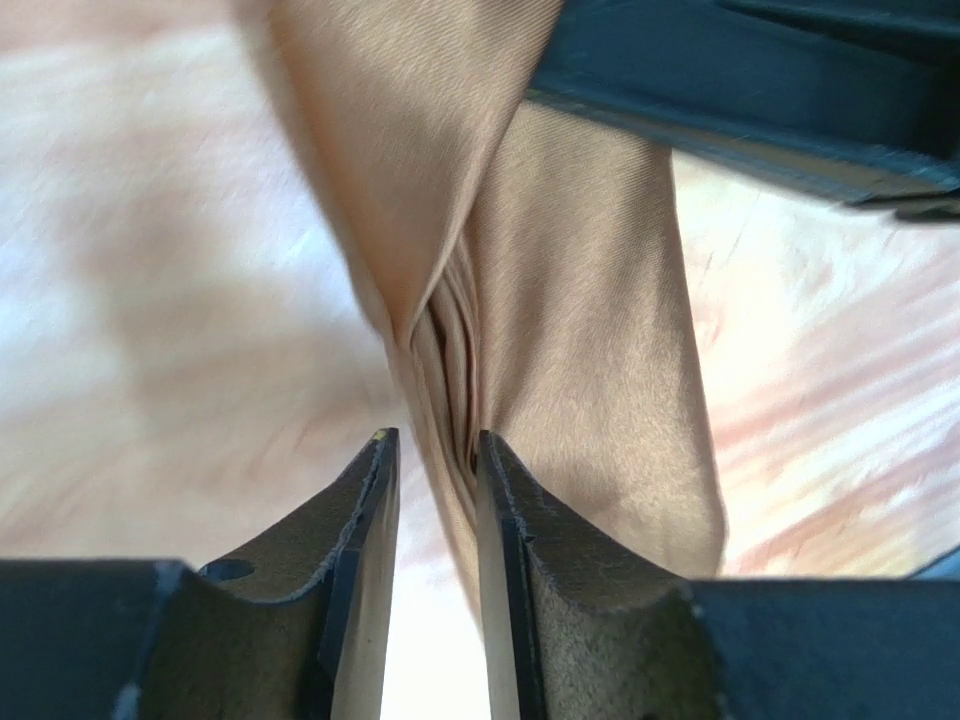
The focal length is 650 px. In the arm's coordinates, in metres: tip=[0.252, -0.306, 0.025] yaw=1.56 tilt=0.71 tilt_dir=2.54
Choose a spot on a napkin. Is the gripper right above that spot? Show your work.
Napkin: at (573, 345)
Going straight down, the gripper lands at: (411, 425)
Gap right in the picture ~ 0.048 m
Gap up in the picture ~ 0.016 m
Picture right, in the arm's axes = (cos(yaw), sin(yaw)) = (cos(1.56), sin(1.56)) = (0.011, 1.000)
Picture up, in the arm's axes = (-sin(yaw), cos(yaw)) = (-1.000, 0.011)
Move = gap right * picture right + gap up * picture up = 0.048 * (0.011, 1.000) + 0.016 * (-1.000, 0.011) = (-0.015, 0.048) m
Goal = tip + move = (0.252, -0.306) + (-0.015, 0.048) = (0.237, -0.258) m
Distance to move = sqrt((-0.015)**2 + 0.048**2) = 0.050 m
Lined up (within 0.02 m)? 0.050 >= 0.02, so no
